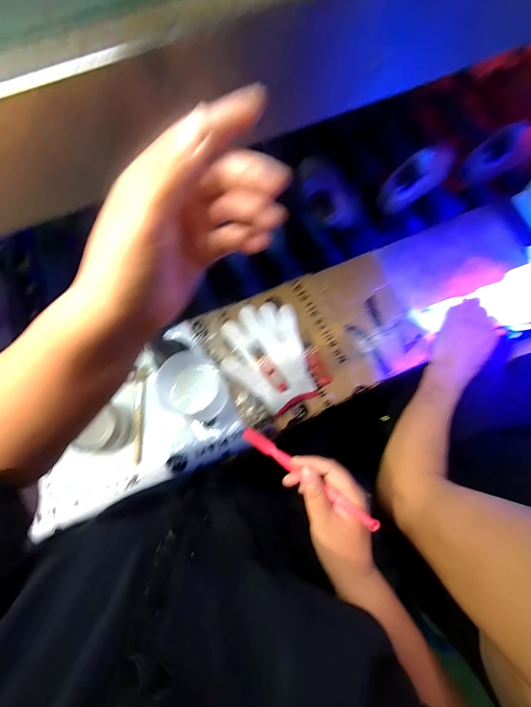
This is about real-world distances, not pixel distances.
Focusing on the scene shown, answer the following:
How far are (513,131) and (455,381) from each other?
0.554 m

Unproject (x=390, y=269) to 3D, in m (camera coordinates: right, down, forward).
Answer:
(0.240, -0.161, 0.615)

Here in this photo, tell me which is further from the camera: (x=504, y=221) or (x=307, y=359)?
(x=504, y=221)

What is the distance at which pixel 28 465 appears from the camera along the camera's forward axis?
24.4cm

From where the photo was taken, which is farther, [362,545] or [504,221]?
[504,221]

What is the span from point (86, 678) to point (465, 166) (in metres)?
0.955

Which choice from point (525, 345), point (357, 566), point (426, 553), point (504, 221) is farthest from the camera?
point (525, 345)

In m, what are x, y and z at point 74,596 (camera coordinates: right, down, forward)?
(-0.115, 0.147, 0.194)

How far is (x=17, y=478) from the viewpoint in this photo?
0.243 meters

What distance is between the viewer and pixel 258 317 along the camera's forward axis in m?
0.590

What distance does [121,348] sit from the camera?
21.3cm

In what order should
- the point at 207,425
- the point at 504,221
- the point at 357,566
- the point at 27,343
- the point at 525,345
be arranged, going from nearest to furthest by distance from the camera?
the point at 27,343 → the point at 357,566 → the point at 207,425 → the point at 504,221 → the point at 525,345

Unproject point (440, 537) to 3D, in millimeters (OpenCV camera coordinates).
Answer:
(186, 196, 341)

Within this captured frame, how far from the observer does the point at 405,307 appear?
1.941ft

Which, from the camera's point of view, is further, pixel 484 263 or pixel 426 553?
pixel 484 263

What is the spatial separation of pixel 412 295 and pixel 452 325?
90 mm

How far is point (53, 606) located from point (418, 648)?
0.324 m

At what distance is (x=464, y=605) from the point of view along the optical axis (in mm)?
305

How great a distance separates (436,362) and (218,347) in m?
0.375

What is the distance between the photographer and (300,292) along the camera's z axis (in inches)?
23.88

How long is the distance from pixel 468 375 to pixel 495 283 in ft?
0.693

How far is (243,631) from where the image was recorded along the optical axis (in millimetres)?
219

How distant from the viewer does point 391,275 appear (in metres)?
0.610
